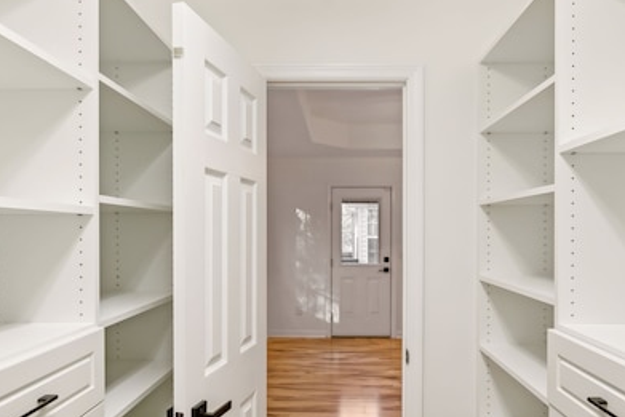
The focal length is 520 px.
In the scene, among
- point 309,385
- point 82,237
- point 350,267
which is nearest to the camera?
point 82,237

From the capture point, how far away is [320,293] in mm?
6818

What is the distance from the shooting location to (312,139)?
20.2 ft

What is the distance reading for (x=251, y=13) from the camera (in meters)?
2.28

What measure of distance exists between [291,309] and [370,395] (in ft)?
8.28

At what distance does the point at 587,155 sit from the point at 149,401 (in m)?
1.83

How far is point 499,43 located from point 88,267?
63.2 inches

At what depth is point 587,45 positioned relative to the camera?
4.41 ft

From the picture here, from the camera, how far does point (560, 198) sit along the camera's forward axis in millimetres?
1347

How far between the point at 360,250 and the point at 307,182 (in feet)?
3.71

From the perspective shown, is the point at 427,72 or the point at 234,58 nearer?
the point at 234,58

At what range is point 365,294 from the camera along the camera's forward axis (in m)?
6.81

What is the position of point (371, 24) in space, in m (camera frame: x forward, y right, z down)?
(2.26, 0.26, -0.78)

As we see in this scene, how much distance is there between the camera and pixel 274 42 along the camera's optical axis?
7.44 ft

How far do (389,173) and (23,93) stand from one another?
5677 millimetres

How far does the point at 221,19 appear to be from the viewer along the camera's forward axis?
2.29 m

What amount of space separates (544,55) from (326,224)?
4.89 meters

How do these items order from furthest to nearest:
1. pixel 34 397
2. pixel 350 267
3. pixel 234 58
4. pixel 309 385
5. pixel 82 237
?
1. pixel 350 267
2. pixel 309 385
3. pixel 234 58
4. pixel 82 237
5. pixel 34 397

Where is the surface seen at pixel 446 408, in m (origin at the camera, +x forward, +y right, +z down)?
(2.15, 0.58, 0.86)

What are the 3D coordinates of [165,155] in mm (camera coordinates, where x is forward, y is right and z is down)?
(2177, -604, -214)

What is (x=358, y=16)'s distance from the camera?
7.42ft

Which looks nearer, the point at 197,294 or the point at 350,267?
the point at 197,294

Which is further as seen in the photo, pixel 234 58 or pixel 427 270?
pixel 427 270
